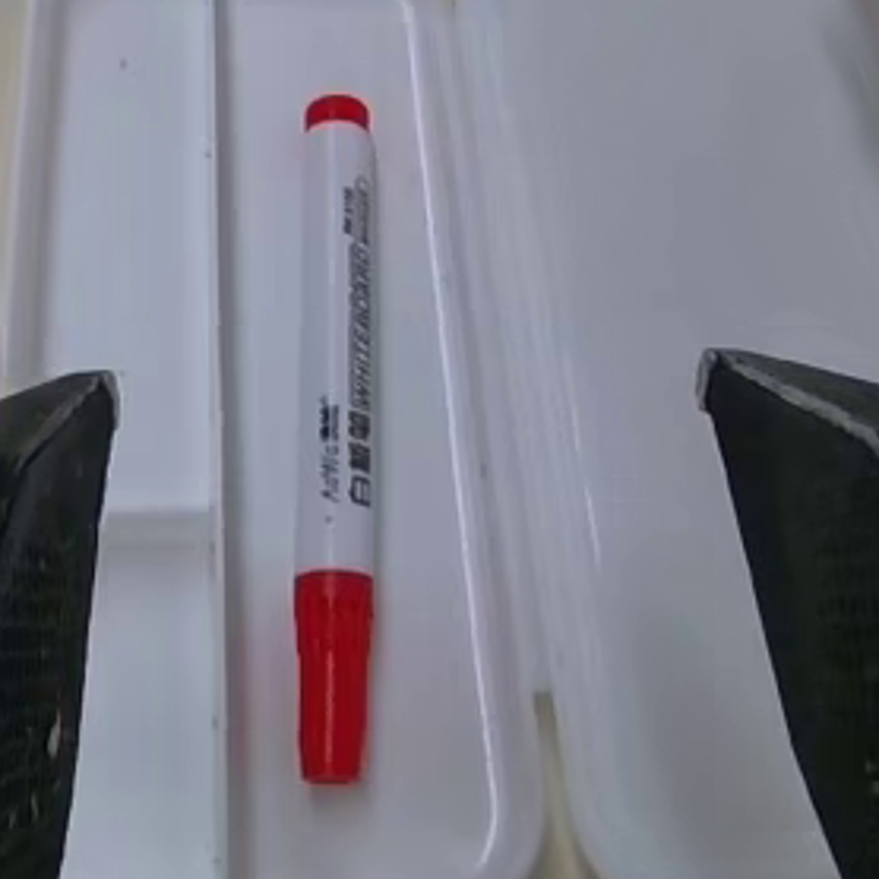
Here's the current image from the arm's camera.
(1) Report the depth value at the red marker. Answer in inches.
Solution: 8.4 inches
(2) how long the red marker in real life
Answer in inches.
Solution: 5.1 inches
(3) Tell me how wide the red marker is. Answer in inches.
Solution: 0.5 inches
